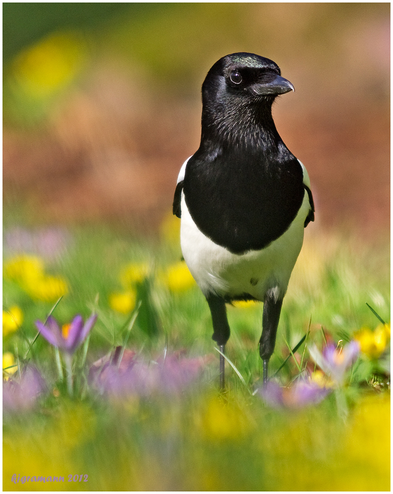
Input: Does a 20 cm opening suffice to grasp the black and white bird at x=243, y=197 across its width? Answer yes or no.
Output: yes
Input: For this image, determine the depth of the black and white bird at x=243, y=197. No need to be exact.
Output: about 0.65 m
